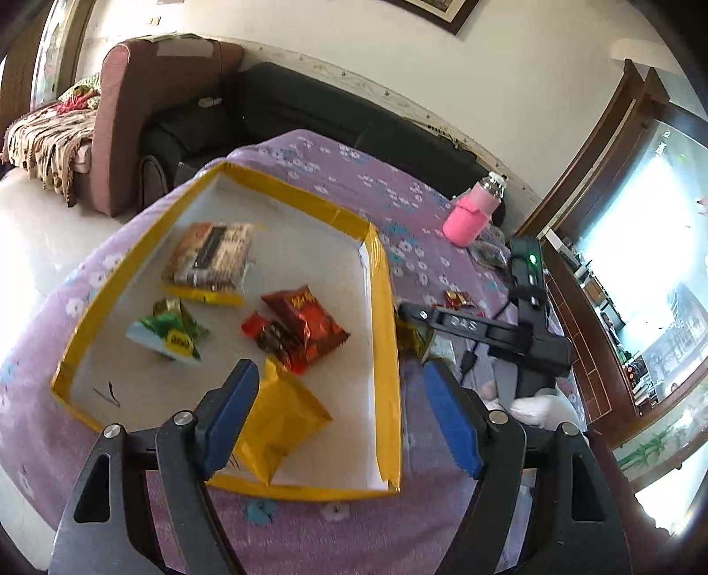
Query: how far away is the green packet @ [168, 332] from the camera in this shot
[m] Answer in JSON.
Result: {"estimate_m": 0.149}
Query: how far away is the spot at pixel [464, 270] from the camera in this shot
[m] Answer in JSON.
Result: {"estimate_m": 0.499}
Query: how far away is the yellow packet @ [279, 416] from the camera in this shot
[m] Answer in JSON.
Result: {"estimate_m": 0.156}
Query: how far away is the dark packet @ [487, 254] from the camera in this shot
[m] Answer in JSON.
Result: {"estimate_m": 0.603}
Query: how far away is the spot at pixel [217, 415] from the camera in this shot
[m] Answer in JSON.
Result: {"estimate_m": 0.073}
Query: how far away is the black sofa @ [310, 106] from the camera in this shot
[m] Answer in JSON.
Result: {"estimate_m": 1.297}
